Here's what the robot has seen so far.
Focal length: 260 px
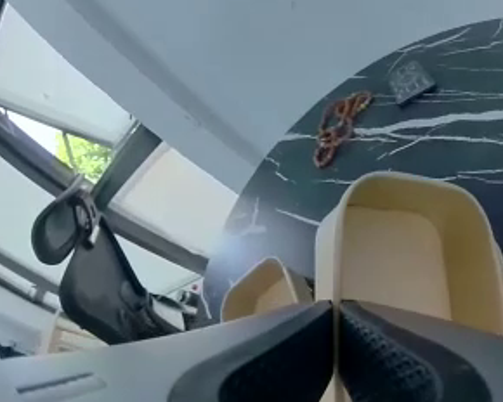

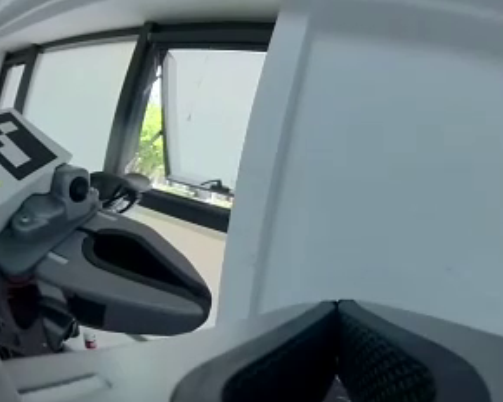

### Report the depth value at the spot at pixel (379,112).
about 63 cm

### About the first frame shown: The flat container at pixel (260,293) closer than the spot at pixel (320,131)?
yes

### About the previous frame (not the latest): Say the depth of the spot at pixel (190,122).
about 59 cm

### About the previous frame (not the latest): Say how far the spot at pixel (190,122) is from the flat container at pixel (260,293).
about 41 cm

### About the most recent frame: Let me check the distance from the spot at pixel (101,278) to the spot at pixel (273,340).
about 13 cm

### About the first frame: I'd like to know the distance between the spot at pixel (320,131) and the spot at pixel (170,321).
about 98 cm

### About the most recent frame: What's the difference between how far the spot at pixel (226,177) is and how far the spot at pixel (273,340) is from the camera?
about 130 cm

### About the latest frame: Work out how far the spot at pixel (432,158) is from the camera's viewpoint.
about 58 cm

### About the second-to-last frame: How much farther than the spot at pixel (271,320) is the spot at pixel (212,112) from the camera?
about 52 cm

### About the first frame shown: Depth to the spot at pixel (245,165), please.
about 68 cm

